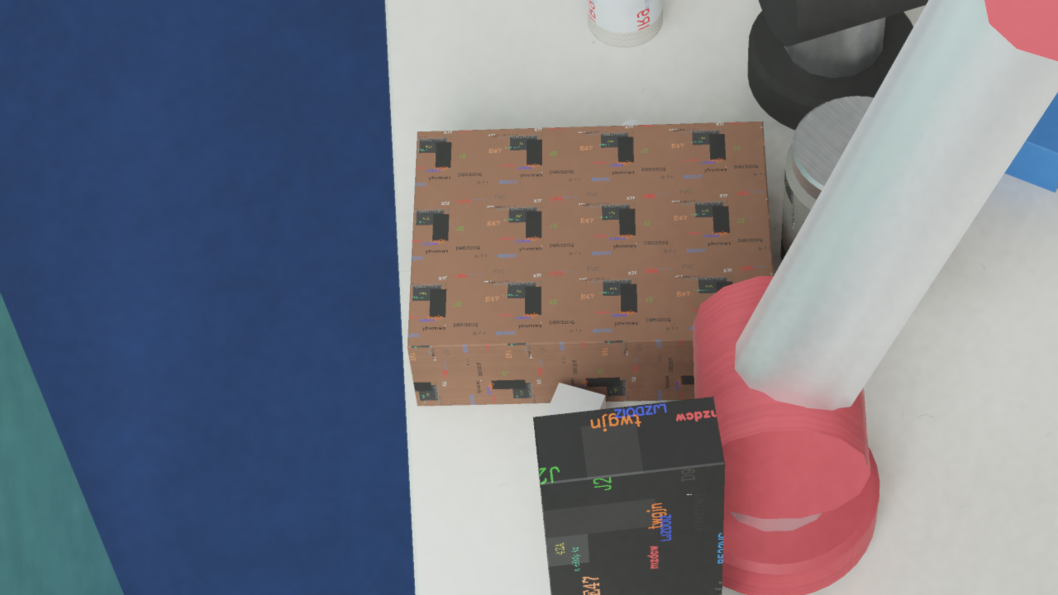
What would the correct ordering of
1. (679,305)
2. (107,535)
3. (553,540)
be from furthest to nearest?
(107,535), (679,305), (553,540)

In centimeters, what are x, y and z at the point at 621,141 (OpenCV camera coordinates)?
(5.6, -9.3, 139.5)

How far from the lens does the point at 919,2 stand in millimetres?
1406

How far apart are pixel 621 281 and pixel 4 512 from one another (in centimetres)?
69.8

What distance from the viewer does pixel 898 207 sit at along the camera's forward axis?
3.405ft

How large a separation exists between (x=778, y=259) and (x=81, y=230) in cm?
141.4

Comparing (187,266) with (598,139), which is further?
(187,266)

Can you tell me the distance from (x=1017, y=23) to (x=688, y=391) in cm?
47.7

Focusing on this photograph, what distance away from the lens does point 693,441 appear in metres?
1.108

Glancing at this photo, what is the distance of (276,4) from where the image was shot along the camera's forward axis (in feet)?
9.356

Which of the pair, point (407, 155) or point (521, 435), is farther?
point (407, 155)

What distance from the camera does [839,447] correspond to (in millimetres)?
1168

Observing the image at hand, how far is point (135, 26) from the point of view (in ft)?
9.328

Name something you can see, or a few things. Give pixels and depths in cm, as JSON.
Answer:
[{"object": "box", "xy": [577, 256], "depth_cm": 134.7}]

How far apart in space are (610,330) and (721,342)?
124mm

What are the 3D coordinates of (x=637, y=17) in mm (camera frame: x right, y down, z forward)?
(70, -180, 1500)

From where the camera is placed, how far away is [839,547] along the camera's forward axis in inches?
49.54

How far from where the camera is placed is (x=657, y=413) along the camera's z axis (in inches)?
44.01
